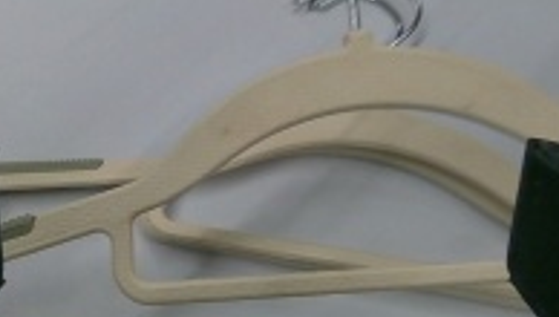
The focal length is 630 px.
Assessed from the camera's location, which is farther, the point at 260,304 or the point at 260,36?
the point at 260,36

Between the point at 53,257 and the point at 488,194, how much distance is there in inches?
6.40

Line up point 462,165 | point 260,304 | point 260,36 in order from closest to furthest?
point 260,304 → point 462,165 → point 260,36

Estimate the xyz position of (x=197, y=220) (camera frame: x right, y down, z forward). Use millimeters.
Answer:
(-32, 23, 236)

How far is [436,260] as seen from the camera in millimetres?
231

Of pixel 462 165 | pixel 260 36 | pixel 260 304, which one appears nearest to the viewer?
pixel 260 304

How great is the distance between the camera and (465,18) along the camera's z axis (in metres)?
0.305

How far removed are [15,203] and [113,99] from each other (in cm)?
6.3

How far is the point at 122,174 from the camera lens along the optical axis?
9.62 inches

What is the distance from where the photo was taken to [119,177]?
243mm

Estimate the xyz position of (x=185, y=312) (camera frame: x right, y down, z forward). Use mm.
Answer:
(-33, 53, 215)

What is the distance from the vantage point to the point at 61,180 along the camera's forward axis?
240 millimetres

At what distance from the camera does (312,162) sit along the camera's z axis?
0.254 metres

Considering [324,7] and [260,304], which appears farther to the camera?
[324,7]

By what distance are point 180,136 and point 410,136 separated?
9.3cm

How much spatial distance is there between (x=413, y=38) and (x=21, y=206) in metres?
0.188

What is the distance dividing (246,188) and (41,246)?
0.298 feet

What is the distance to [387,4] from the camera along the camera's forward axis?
0.309m

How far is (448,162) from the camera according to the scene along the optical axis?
250 millimetres

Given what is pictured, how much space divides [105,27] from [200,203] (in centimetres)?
11.2

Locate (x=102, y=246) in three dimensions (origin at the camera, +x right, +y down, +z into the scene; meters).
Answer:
(-0.066, 0.033, 0.227)

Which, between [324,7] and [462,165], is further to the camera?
[324,7]

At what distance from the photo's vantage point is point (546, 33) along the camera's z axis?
0.984 ft
